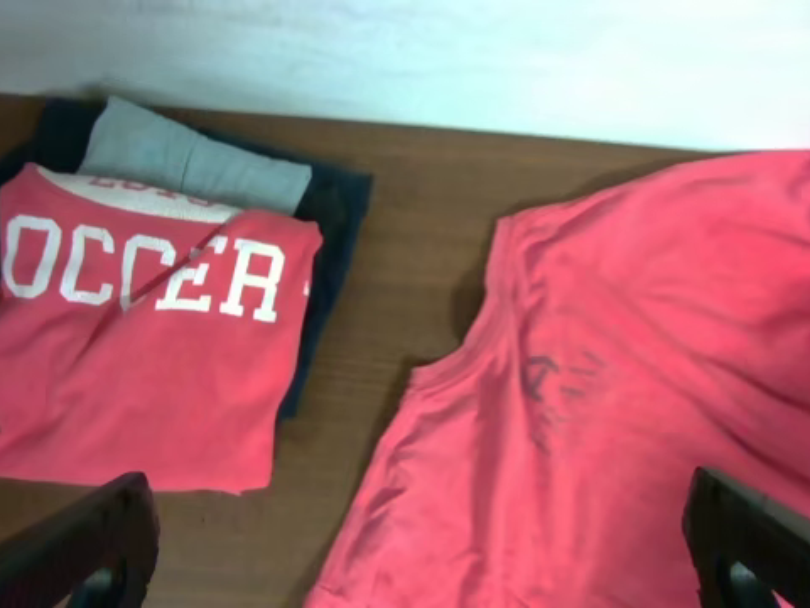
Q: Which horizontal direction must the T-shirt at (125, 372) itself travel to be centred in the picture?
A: right
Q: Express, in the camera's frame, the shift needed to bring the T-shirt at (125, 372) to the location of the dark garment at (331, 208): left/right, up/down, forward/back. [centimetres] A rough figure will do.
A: right 11, up 12, forward 9
